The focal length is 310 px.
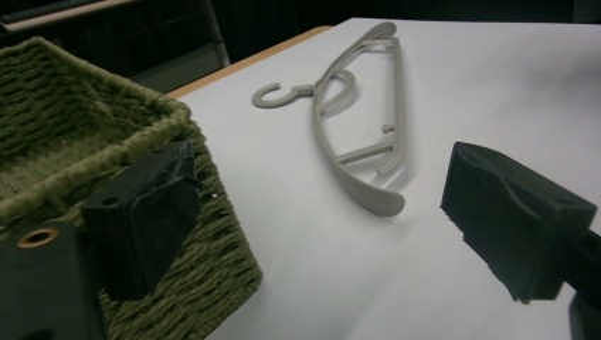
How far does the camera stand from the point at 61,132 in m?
0.392

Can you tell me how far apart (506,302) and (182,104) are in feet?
0.610

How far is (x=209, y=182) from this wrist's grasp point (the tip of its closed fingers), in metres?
0.060

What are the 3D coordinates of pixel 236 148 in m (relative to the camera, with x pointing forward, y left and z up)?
(0.325, 0.068, 0.023)

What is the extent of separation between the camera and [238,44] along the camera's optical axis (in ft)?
7.650

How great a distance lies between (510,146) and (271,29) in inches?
99.89

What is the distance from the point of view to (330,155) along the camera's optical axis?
0.903 ft

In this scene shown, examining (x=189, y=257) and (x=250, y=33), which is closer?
(x=189, y=257)

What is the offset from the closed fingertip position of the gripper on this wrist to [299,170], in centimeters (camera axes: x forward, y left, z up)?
(16.5, 1.1, 0.2)

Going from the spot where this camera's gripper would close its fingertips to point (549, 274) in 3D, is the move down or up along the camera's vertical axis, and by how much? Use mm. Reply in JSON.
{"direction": "down", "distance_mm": 21}

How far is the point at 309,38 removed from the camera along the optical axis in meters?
0.608

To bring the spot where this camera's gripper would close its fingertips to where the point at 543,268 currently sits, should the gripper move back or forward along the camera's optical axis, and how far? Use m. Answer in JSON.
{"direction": "back", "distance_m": 0.045}

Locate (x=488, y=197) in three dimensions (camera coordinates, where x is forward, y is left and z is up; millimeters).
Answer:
(79, -49, -7)

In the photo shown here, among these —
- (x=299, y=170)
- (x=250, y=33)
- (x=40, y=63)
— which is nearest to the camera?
(x=299, y=170)

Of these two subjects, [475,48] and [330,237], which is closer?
[330,237]

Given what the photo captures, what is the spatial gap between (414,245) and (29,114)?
1.471 feet

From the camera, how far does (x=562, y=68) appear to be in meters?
0.353

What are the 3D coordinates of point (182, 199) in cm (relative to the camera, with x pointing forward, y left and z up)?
(8.6, 3.3, -0.8)

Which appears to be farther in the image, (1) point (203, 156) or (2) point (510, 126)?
(2) point (510, 126)

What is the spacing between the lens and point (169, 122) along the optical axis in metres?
0.112

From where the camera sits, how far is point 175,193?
0.083 meters

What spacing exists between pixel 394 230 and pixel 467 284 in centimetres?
5.3

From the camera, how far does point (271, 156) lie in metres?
0.302

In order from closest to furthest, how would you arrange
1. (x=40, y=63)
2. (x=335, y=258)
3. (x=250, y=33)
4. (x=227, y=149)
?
(x=335, y=258), (x=227, y=149), (x=40, y=63), (x=250, y=33)

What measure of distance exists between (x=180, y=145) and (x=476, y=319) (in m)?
0.164

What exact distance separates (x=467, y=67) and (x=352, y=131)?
203 mm

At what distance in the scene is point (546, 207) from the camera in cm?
6.4
